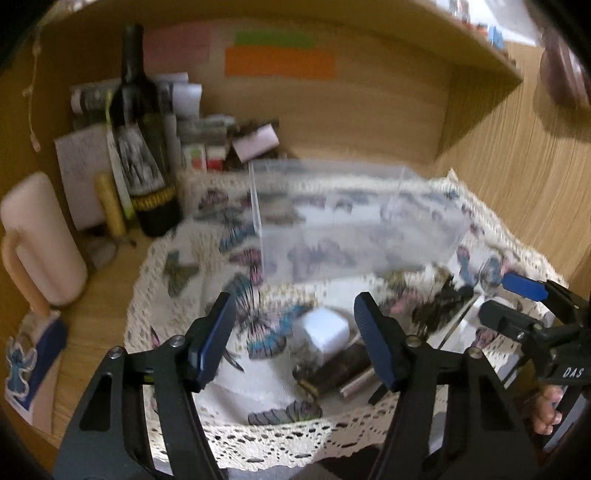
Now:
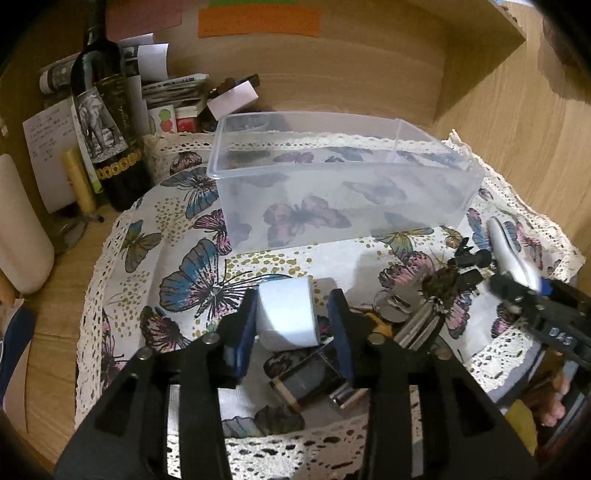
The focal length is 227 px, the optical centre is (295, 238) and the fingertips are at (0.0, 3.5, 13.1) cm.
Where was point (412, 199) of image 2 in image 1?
[410, 239]
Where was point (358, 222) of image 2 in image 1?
[363, 261]
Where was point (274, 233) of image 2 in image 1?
[296, 270]
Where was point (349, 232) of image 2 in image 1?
[356, 270]
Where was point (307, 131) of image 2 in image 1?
[320, 175]
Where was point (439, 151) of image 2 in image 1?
[437, 191]
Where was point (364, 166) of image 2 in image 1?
[370, 211]
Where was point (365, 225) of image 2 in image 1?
[369, 264]
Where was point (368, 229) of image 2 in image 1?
[370, 267]
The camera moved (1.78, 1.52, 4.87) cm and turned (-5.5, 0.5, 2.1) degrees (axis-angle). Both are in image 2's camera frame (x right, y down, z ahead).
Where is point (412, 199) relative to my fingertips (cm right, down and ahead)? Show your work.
Match in image 1: (410, 239)
Lens distortion: too large to triangulate
Depth by eye ≈ 17.3 cm
Right of the camera ≈ 10.0 cm
Down from the camera ≈ -3.4 cm
From the fingertips = (right, down, depth) - fingertips = (10.0, -3.4, 17.3) - (0.0, 3.5, 13.1) = (10.0, -6.9, 4.2) cm
Between the fingers? no
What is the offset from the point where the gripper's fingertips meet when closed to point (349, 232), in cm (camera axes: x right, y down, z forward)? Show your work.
Match in image 1: (356, 270)
Lens distortion: too large to triangulate
Depth by eye ≈ 18.4 cm
Right of the camera = (x - centre x) · depth / focal length = (349 - 295) · 18.4 / 227 = 4.4 cm
Down from the camera = (y - centre y) · depth / focal length = (232 - 238) · 18.4 / 227 = -0.5 cm
From the fingertips = (right, down, depth) - fingertips = (4.4, -0.5, 18.4) - (0.0, 3.5, 13.1) = (4.4, -4.0, 5.3) cm
Between the fingers? no
